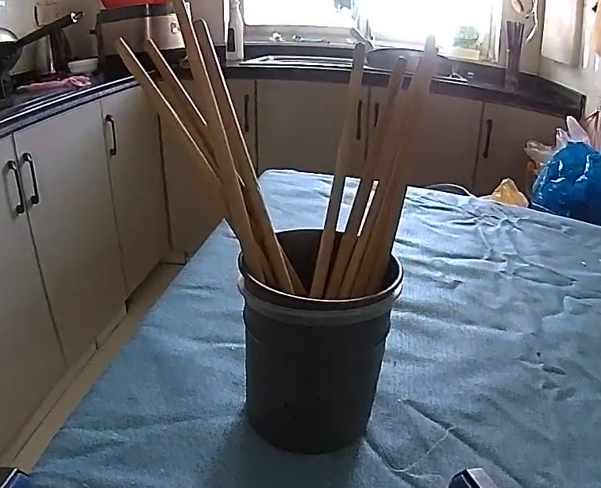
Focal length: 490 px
1. Check the photo: how much farther is pixel (x=103, y=336) than pixel (x=478, y=268)? Measure in metres. Round it.
0.9 m.
2. Check the photo: how much farther is pixel (x=76, y=287) than pixel (x=194, y=388)? Measure in metres. Round it.
0.9 m.
3. Check the photo: how much farther is pixel (x=518, y=11) than pixel (x=146, y=386)? Measure in metres. Round it.
1.3 m.
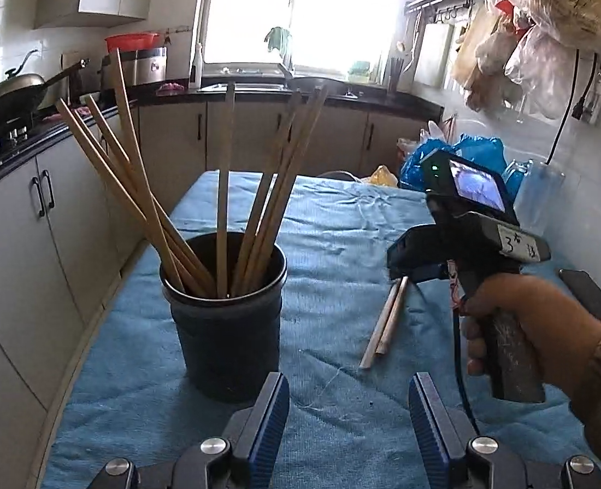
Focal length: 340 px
4. Check the photo: how much farther is pixel (x=341, y=242) than pixel (x=237, y=251)? Measure in metres. Round it.
0.2 m.
5. Check the photo: how much farther is pixel (x=333, y=62) than pixel (x=378, y=272)? Measure in metres. Round it.
1.4 m.
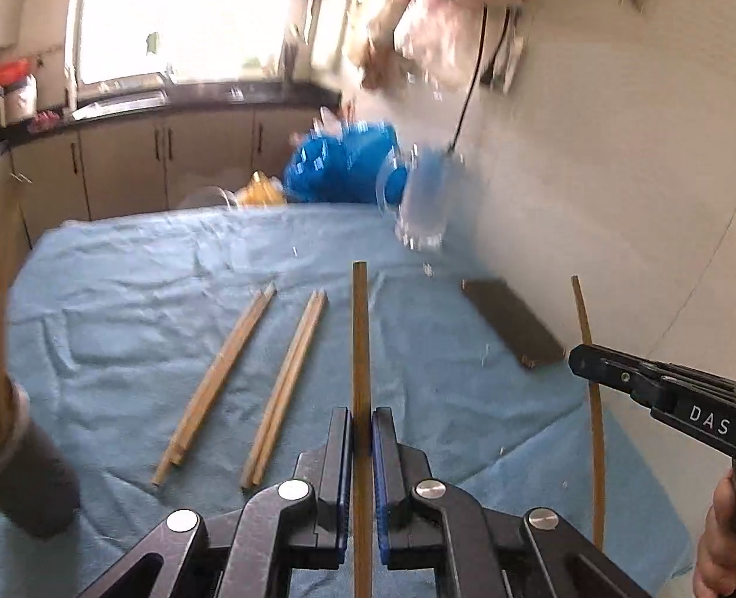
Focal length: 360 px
6. Check the photo: how much farther is pixel (x=459, y=315) than pixel (x=335, y=528)? Measure in metres. Round it.
0.4 m.
7. Check the photo: how much farther is pixel (x=495, y=139) than pixel (x=473, y=411)? Measure in metres. Round it.
0.3 m.
